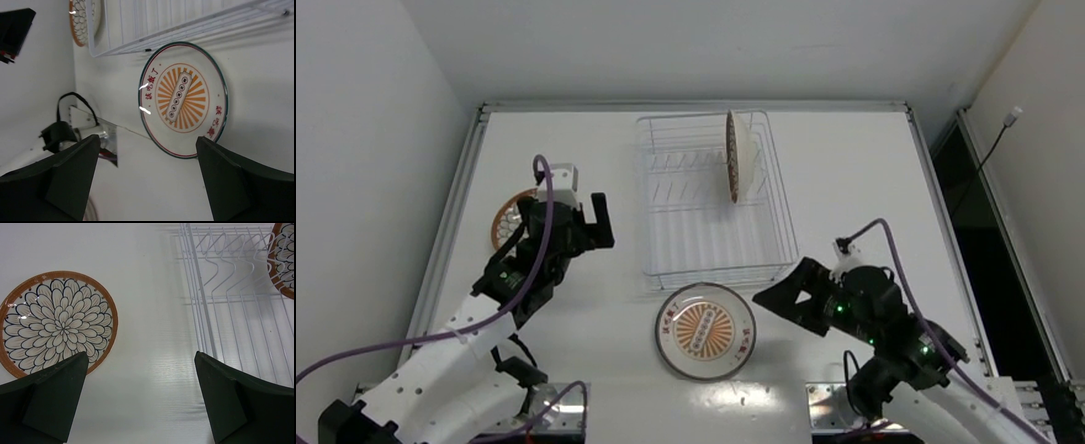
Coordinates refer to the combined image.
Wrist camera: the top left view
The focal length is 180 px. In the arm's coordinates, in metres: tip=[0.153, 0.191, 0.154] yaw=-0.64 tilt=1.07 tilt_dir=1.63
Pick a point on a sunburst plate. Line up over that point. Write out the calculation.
Sunburst plate: at (183, 99)
Spot straight below the gripper: (235, 118)
Offset right in the picture ~ -0.091 m
Offset up in the picture ~ 0.023 m
Picture right, in the arm's axes = (cos(yaw), sin(yaw)) = (cos(-0.64), sin(-0.64)) = (0.802, -0.597)
Picture up, in the arm's axes = (-sin(yaw), cos(yaw)) = (0.597, 0.802)
Move = offset right * picture right + offset up * picture up = -0.091 * (0.802, -0.597) + 0.023 * (0.597, 0.802) = (-0.059, 0.073) m
Target = tip + move = (0.153, 0.191) + (-0.059, 0.073) = (0.094, 0.264) m
Distance to move = sqrt((-0.059)**2 + 0.073**2) = 0.094 m
Lined up to begin with (within 0.02 m)? 0.094 >= 0.02, so no
